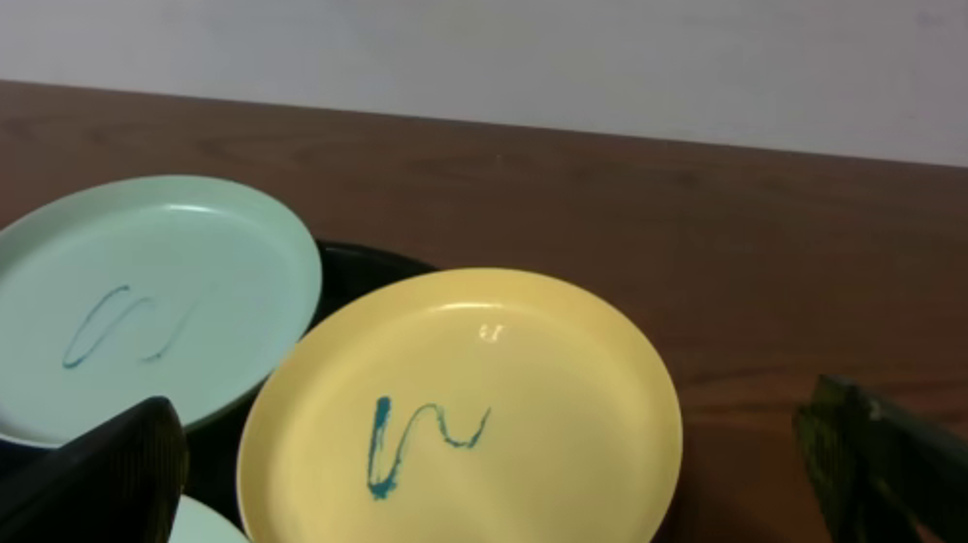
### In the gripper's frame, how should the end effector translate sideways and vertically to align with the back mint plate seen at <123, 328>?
left by 0.185 meters, then down by 0.121 meters

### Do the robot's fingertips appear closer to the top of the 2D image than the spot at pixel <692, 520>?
yes

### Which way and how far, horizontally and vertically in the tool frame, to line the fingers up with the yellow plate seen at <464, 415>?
left by 0.006 meters, then down by 0.133 meters

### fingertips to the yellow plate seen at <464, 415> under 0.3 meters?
yes

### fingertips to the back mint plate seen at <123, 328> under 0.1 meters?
no

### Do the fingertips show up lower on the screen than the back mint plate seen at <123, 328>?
yes

